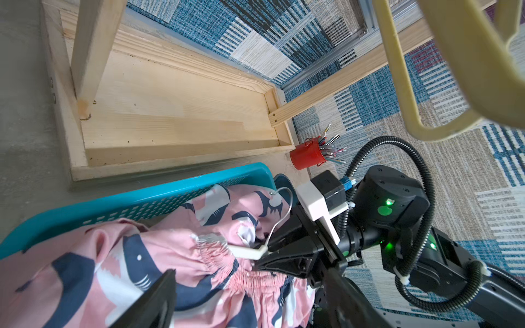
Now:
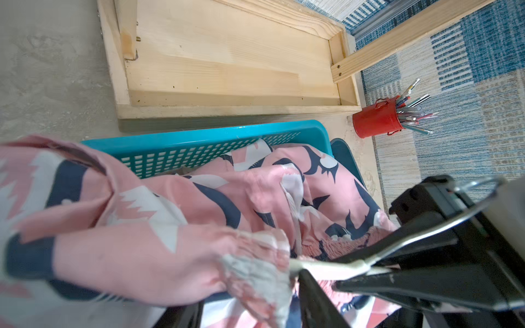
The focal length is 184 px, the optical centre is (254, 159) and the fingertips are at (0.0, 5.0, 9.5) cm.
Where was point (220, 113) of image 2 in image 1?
[177, 164]
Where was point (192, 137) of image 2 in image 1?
[155, 191]
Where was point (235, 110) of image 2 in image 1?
[191, 159]
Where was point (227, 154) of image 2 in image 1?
[189, 202]
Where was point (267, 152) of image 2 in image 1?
[223, 194]
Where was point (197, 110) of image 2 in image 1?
[155, 163]
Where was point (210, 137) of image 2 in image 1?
[172, 189]
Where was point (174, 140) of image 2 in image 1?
[139, 197]
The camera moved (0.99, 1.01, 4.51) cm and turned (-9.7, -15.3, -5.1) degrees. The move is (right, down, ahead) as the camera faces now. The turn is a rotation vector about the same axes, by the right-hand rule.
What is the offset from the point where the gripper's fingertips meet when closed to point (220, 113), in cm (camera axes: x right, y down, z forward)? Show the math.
In image 1: (177, 164)
Lens distortion: small, but non-square pixels can throw off triangulation
Depth ≈ 25.9 cm
Right of the camera ≈ -4.7 cm
Down from the camera ≈ -6.0 cm
From the fingertips = (right, down, depth) − fingertips = (-4.7, -6.0, 25.9) − (0.0, 5.0, 9.5) = (-4.7, -11.0, 16.4) cm
Between the fingers? no
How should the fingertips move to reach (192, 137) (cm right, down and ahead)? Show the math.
In image 1: (155, 191)
Lens distortion: small
With the camera's turn undone = (155, 191) rotated by (9.7, 15.3, 5.1) degrees = (211, 152)
Shift in x = 211 − 192 = 19 px
Pixels from centre = 211 − 254 = -43 px
Depth = (focal length × move right − pixels from centre × move ahead) ÷ shift = (184 × 0.99 − (-43) × 4.51) ÷ 19 = (182.16 − (-193.93)) ÷ 19 = 376.09 ÷ 19 = 19.8 cm
Right of the camera ≈ -6.6 cm
Down from the camera ≈ -2.2 cm
From the fingertips = (right, down, depth) − fingertips = (-6.6, -2.2, 19.8) − (0.0, 5.0, 9.5) = (-6.6, -7.2, 10.3) cm
Between the fingers? no
